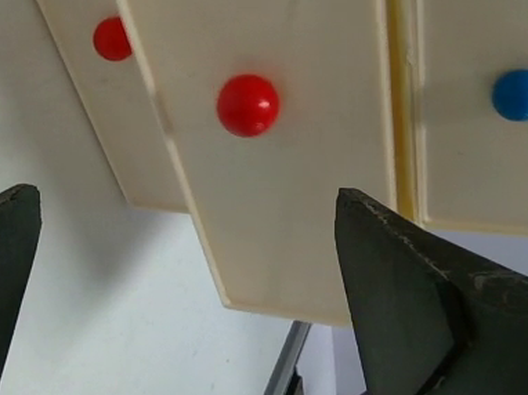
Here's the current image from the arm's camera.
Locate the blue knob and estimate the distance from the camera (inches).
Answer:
(x=520, y=94), 7.6 in
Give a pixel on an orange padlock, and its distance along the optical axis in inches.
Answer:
No orange padlock in view, so I can't say.
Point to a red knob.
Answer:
(x=245, y=104)
